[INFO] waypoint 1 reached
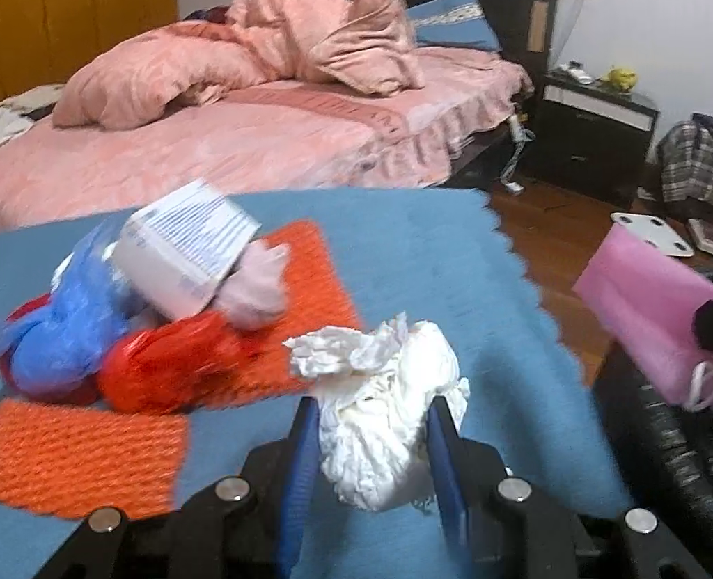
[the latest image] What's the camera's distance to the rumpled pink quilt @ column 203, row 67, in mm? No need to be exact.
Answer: 901 millimetres
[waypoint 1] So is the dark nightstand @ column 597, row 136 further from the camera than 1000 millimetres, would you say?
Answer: yep
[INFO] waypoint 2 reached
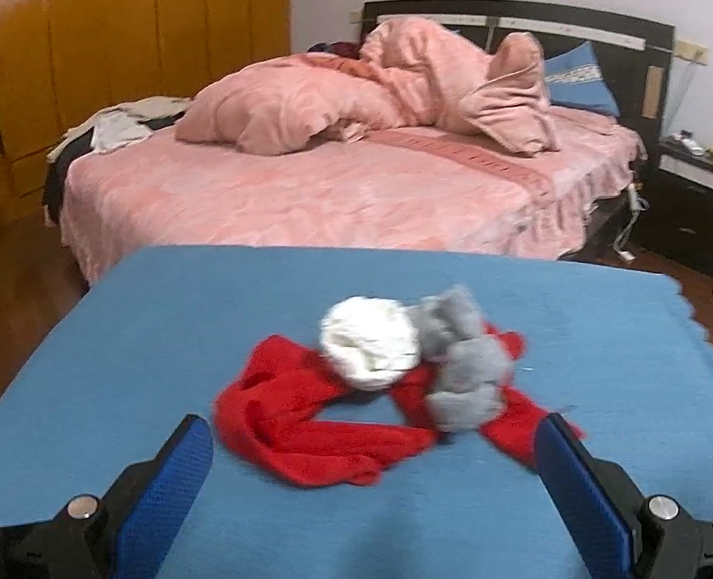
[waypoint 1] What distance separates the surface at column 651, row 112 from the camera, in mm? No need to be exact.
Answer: 1275 millimetres
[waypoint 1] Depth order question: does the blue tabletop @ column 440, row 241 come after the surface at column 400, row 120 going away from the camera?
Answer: nope
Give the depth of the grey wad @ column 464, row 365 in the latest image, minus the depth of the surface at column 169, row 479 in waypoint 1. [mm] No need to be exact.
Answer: 39 millimetres
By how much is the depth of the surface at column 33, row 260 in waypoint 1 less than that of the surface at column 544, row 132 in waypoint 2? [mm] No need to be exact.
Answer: 635 millimetres
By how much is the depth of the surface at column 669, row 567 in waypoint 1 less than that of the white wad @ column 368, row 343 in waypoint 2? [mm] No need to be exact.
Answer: 181 millimetres
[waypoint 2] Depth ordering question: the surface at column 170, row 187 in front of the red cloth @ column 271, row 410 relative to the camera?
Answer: nope
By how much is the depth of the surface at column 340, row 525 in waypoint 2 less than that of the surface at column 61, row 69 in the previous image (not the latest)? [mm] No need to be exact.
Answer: 1972 millimetres
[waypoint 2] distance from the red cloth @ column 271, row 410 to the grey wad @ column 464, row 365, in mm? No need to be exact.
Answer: 100 millimetres
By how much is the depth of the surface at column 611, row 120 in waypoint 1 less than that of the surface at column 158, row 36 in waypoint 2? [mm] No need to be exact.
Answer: 967 millimetres
